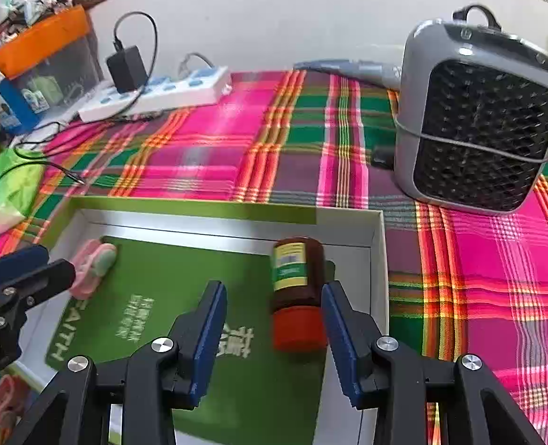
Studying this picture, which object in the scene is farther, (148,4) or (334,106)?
(148,4)

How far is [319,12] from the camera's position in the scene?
41.2cm

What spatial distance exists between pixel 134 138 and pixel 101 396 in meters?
0.317

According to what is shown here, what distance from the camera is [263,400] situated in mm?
129

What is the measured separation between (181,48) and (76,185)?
0.396 m

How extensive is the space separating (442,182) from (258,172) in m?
0.144

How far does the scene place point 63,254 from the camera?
0.635 feet

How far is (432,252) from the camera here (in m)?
0.172

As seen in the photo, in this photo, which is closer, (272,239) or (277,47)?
(272,239)

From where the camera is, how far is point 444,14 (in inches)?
13.74

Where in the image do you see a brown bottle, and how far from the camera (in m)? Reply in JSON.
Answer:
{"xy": [298, 287], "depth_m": 0.133}

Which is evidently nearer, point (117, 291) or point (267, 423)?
point (267, 423)

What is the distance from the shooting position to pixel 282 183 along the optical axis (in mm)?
229

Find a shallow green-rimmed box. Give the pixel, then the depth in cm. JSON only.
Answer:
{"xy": [198, 209], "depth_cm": 18.1}

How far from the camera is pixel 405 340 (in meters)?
0.140

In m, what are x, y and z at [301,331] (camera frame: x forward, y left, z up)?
(0.123, -0.012, -0.048)

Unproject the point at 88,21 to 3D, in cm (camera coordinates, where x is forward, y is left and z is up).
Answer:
(43.6, 42.1, 45.2)

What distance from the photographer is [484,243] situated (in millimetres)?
170

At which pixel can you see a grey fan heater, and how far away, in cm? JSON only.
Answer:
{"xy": [479, 121], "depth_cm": 13.1}

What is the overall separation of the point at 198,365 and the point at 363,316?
56mm
